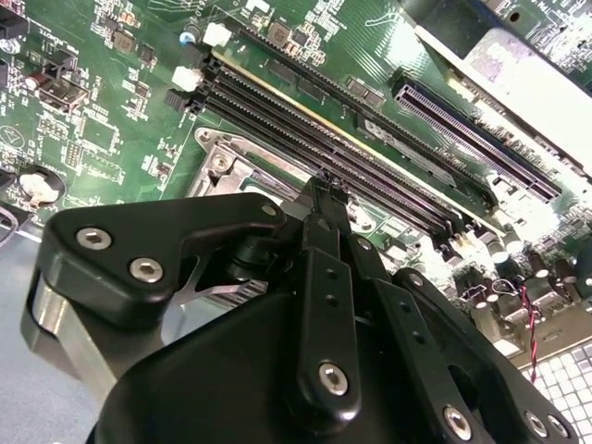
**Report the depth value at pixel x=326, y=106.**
about 135 mm

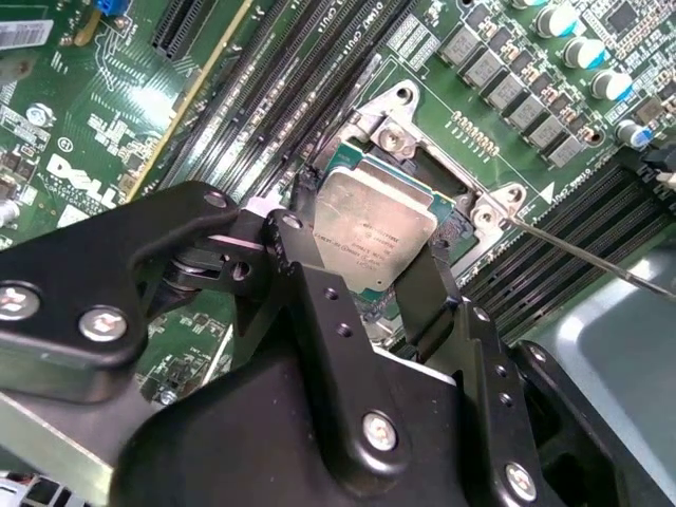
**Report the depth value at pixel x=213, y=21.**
about 127 mm

